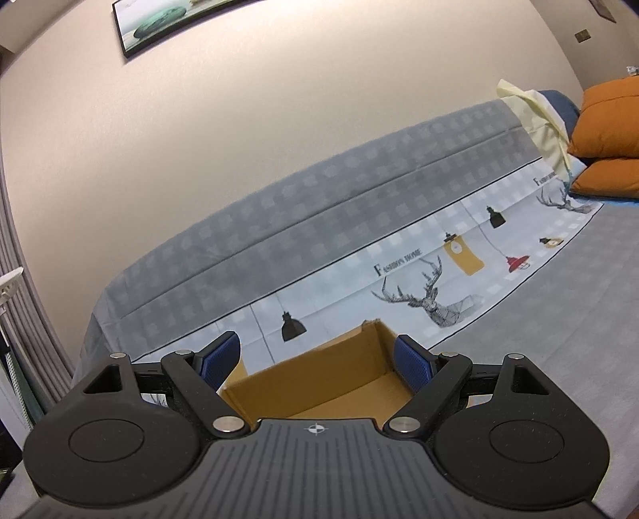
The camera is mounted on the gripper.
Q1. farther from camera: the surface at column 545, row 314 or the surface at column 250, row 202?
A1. The surface at column 250, row 202

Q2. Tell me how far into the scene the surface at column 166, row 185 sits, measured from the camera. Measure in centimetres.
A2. 85.9 cm

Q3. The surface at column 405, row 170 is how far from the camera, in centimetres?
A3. 76.7 cm

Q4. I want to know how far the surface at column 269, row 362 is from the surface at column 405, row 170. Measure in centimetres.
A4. 60.8 cm

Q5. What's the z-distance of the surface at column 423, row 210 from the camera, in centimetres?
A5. 75.5 cm

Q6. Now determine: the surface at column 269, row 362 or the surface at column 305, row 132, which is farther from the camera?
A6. The surface at column 305, row 132

